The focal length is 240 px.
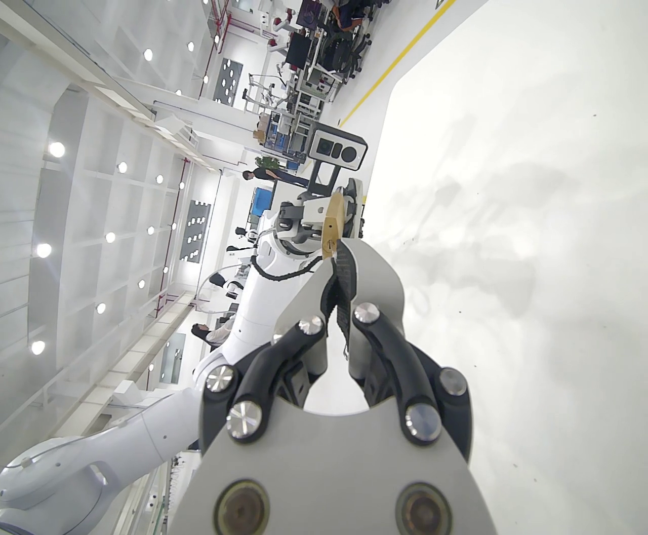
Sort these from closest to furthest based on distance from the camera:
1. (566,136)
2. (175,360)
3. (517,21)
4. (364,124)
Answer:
1. (566,136)
2. (517,21)
3. (364,124)
4. (175,360)

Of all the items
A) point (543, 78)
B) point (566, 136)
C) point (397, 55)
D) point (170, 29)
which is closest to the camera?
point (566, 136)

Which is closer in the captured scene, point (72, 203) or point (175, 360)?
point (72, 203)

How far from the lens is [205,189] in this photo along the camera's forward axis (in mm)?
5854

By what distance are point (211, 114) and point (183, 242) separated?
302.9cm

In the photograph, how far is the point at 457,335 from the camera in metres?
0.265

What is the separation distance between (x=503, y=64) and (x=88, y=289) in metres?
5.531

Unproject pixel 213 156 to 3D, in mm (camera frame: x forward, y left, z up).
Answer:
(5857, 2794, 2404)

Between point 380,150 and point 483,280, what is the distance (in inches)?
15.93

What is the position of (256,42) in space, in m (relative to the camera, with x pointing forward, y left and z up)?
(5.762, 1.768, 5.277)

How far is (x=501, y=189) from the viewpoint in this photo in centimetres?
24.6

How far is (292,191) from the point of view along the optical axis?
6.700 ft

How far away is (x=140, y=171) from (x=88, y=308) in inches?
104.12

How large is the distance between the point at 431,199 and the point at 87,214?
16.330 ft

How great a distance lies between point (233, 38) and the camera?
18.578 ft

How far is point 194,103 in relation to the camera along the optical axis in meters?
4.390

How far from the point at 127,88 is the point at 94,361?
4.731 m

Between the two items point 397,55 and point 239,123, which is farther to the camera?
point 239,123

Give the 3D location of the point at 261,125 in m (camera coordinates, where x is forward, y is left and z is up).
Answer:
(4.835, 1.332, 2.610)

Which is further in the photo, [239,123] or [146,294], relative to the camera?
[146,294]

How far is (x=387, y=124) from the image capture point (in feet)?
1.771

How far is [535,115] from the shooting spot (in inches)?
8.74

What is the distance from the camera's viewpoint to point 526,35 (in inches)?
9.42
